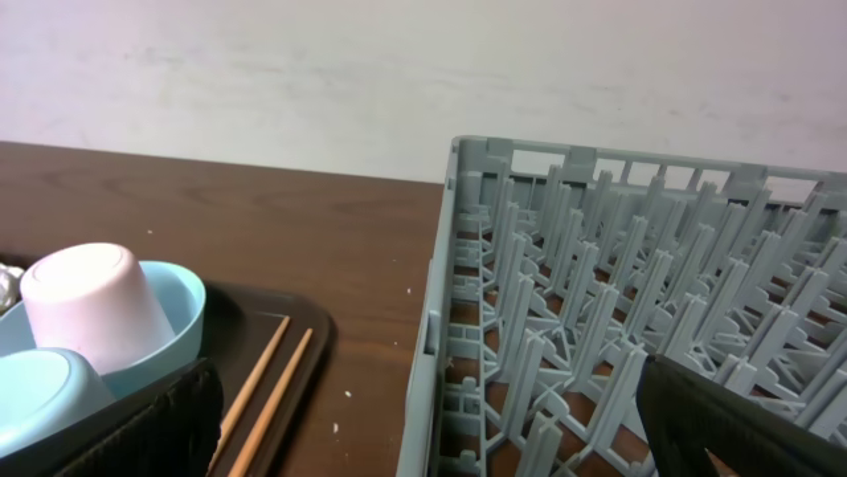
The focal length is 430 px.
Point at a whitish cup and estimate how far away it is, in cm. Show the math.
Position in the image: (95, 313)
Edge pixels: (60, 251), (121, 368)
Span in pixels = sqrt((121 - 60)**2 + (368 - 251)**2) = 132 px
Actual span ~ 8.1 cm
Depth = focal length * actual span / span in pixels = 430 * 8.1 / 132 = 26.4 cm
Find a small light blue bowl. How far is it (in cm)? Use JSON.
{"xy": [178, 286], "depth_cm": 31.0}
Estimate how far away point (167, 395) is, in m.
0.076
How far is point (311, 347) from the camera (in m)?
0.322
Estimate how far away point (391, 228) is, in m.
0.494
